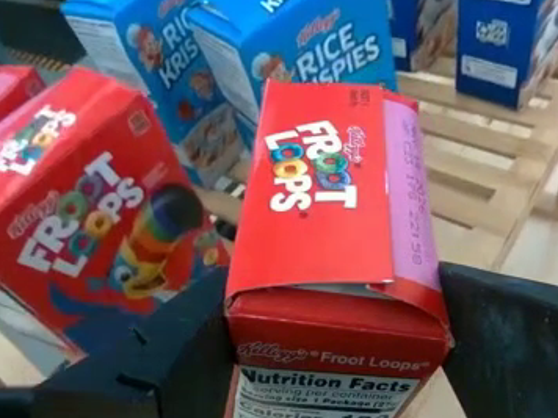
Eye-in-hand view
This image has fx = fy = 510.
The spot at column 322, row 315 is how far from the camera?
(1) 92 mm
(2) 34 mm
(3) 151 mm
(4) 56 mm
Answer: 1
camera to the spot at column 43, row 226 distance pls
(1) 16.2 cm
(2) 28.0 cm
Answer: 1
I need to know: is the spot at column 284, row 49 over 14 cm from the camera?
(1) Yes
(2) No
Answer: 1
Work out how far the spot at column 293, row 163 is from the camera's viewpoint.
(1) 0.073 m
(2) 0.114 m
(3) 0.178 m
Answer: 2
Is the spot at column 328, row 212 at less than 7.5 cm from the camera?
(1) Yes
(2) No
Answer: 2
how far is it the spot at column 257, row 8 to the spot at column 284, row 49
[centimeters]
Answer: 1.8 cm.
